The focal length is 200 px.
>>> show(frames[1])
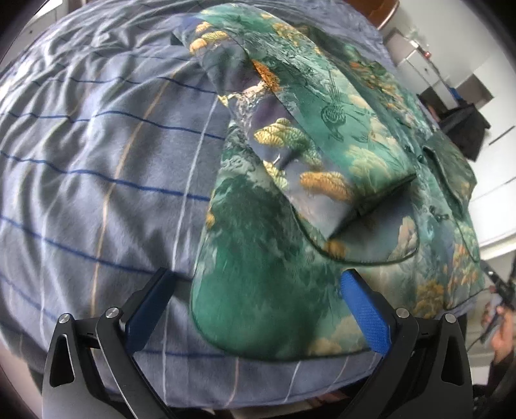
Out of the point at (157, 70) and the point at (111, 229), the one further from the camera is the point at (157, 70).
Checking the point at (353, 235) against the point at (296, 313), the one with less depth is the point at (296, 313).
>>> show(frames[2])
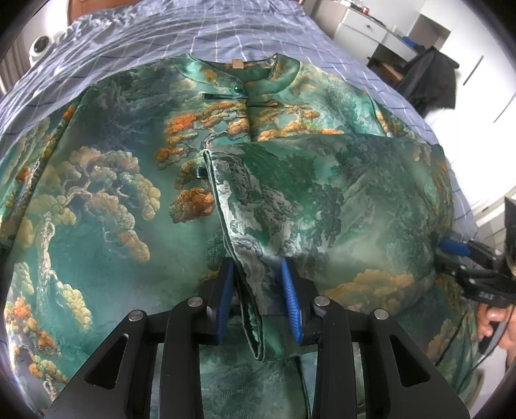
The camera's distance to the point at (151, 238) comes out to 4.2 inches.
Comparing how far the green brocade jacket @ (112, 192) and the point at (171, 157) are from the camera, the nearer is the green brocade jacket @ (112, 192).
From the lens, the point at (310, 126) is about 7.0 inches away.
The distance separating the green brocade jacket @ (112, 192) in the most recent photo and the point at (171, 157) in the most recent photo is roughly 2.0 inches.
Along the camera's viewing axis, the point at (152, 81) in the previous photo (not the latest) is 5.4 inches out.
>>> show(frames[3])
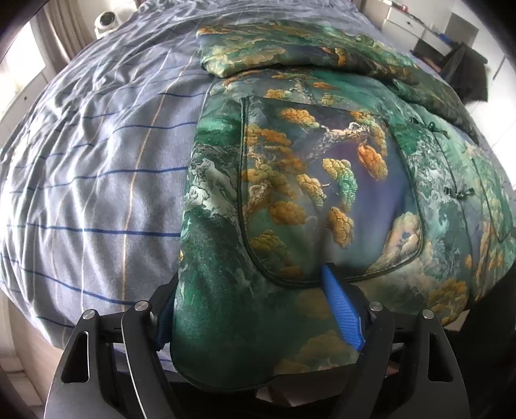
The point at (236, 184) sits 4.4 inches from the camera.
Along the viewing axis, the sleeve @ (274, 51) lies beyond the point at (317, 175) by 2.2 inches.
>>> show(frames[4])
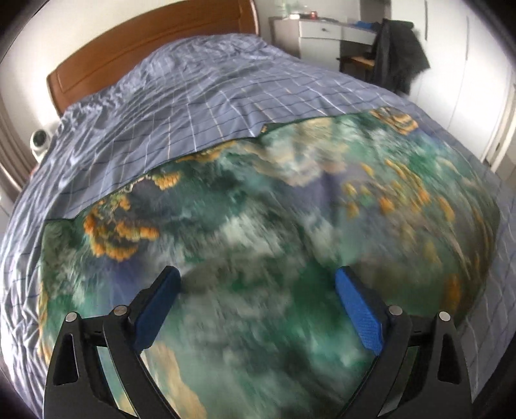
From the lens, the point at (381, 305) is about 2.7 inches away.
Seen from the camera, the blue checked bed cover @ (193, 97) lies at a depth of 19.2 inches.
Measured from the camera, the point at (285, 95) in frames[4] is 16.1 inches away.
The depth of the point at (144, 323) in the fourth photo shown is 2.6 inches.
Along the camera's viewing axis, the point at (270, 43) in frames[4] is 55.3 inches out.
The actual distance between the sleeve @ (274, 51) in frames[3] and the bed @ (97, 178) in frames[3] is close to 9.3 inches.
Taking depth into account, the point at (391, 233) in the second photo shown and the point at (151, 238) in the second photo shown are 6.6 inches apart.
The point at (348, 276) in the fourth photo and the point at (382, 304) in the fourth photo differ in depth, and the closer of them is the point at (382, 304) in the fourth photo.
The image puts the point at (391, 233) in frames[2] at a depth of 5.0 inches.
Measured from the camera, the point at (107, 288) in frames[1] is 3.4 inches away.
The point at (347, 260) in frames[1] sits 4.6 inches from the camera.
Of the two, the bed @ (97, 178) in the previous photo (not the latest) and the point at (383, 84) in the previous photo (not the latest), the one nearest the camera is the bed @ (97, 178) in the previous photo (not the latest).
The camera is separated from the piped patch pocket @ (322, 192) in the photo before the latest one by 4.7 inches.
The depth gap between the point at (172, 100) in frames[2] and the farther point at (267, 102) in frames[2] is 1.0 inches.
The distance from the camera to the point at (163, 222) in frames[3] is 5.1 inches.
